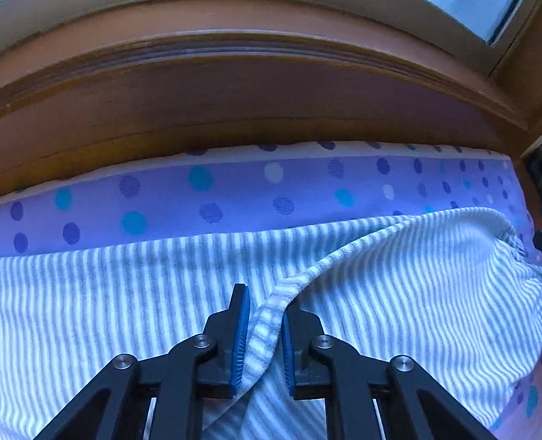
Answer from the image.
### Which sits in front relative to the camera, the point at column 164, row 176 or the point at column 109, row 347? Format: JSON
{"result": "point at column 109, row 347"}

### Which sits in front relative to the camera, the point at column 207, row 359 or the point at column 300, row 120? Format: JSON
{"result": "point at column 207, row 359"}

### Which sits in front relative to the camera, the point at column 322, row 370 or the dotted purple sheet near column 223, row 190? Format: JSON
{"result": "point at column 322, row 370"}

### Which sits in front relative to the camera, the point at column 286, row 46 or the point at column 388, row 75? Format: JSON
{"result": "point at column 286, row 46"}

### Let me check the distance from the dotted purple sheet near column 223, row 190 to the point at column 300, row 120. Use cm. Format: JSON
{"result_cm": 7.1}

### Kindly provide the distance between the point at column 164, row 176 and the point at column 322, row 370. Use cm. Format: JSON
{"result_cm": 12.9}

